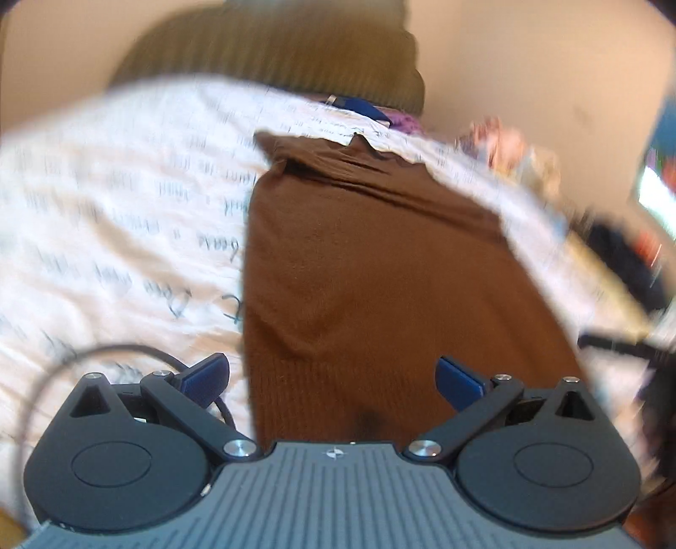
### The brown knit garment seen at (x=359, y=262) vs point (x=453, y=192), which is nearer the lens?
Comparing how far the brown knit garment seen at (x=359, y=262) and point (x=453, y=192) are from the camera, the nearer is the brown knit garment seen at (x=359, y=262).

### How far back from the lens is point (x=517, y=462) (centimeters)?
The z-distance from the camera to point (x=517, y=462) is 5.2 centimetres.

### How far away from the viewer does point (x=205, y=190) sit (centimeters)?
The distance from the camera to point (x=205, y=190) comes out to 29.2 centimetres.

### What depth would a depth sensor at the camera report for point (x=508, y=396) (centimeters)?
The z-distance from the camera to point (x=508, y=396) is 7.9 centimetres.

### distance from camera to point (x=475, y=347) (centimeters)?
By my estimate, point (x=475, y=347) is 25.1 centimetres from the camera.

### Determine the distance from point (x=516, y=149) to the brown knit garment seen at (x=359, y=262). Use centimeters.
As the crow flies, point (x=516, y=149) to the brown knit garment seen at (x=359, y=262) is 114.7 centimetres.

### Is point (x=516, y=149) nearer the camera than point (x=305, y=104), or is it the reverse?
Depth-wise, of point (x=516, y=149) and point (x=305, y=104), the nearer is point (x=305, y=104).

